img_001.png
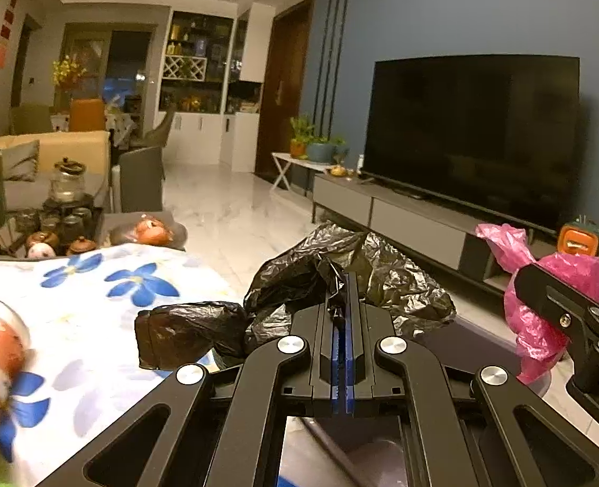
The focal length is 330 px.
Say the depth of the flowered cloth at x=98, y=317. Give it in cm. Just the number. 26.5
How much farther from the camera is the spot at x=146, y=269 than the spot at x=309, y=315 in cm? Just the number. 26.2
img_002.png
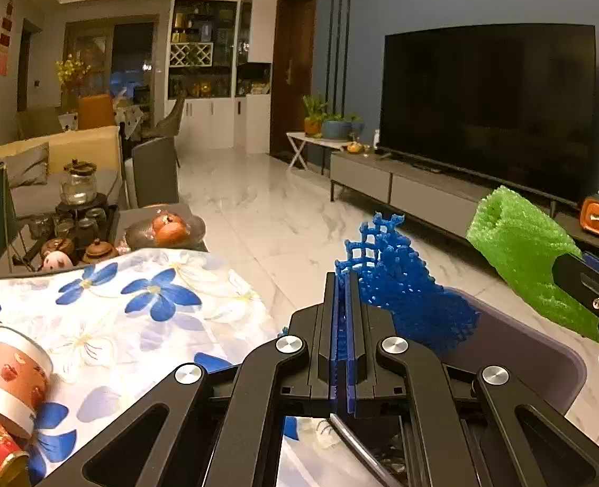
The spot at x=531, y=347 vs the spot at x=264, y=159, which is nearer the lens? spot at x=531, y=347
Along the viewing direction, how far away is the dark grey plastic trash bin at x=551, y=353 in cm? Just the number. 24.7
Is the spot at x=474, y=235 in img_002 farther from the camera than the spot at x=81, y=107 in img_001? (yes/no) no
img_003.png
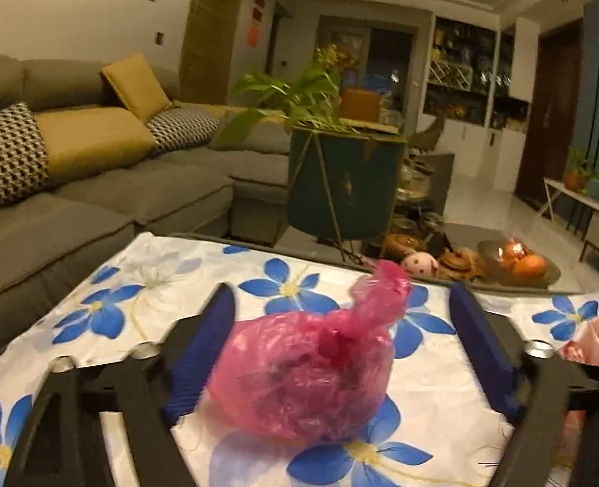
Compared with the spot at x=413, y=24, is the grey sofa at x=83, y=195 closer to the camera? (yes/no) yes
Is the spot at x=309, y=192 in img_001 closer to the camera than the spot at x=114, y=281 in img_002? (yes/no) no
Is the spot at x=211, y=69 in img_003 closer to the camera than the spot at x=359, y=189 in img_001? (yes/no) no
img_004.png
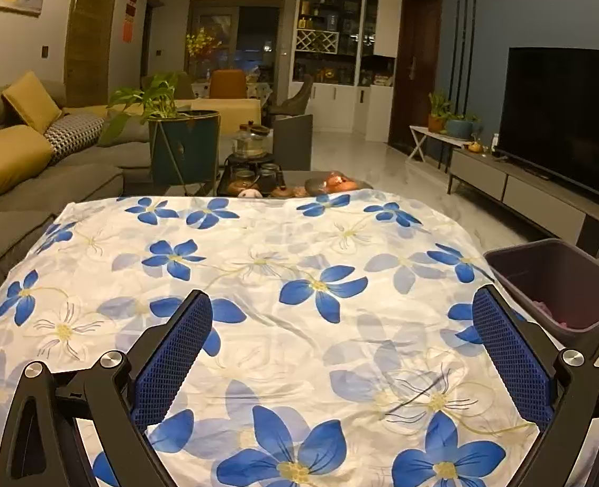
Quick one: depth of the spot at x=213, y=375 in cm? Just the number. 25.9
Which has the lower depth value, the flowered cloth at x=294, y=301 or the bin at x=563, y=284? flowered cloth
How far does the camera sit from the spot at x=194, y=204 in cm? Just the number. 57.3
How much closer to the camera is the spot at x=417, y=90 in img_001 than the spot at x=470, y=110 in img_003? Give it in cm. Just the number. 220.6
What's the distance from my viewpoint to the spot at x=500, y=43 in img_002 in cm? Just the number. 113.1
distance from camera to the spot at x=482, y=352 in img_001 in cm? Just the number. 31.1
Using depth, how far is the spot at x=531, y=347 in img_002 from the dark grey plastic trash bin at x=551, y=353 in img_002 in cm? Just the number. 2.6
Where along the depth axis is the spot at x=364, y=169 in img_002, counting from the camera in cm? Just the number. 197.0
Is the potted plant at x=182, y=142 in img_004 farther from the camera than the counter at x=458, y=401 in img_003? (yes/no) yes
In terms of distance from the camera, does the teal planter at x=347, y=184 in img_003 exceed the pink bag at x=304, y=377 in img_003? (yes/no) yes
